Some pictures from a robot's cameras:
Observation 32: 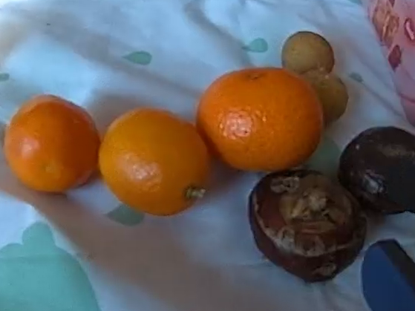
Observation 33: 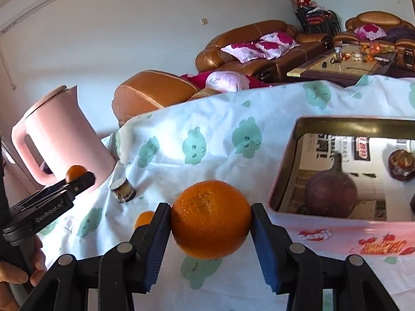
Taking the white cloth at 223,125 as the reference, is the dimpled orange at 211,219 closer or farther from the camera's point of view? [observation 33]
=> Closer
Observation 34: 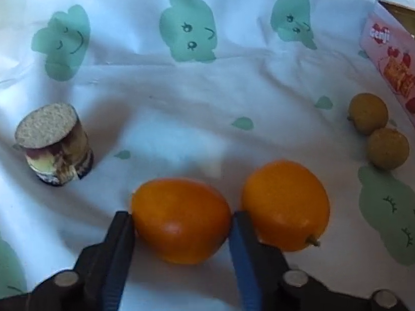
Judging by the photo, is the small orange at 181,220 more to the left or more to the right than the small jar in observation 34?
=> Right
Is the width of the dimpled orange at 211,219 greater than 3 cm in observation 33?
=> Yes
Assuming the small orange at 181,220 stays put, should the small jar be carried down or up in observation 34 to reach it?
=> Down
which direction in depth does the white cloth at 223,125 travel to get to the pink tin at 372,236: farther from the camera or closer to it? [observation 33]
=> Closer
